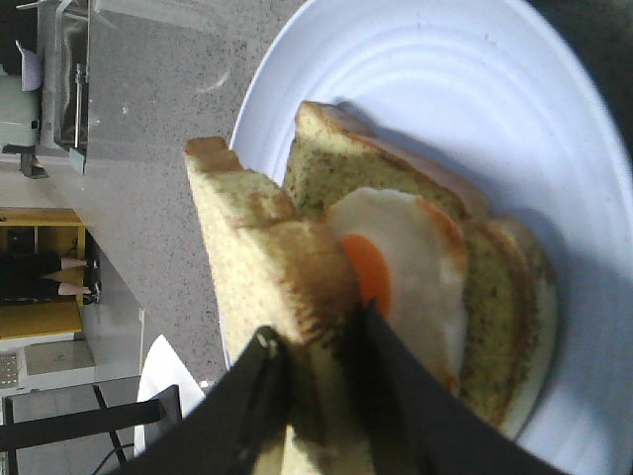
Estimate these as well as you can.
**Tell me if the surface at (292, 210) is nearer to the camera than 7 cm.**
No

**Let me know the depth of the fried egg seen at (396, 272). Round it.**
That's 14 cm.

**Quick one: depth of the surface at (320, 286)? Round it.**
Close to 10 cm.

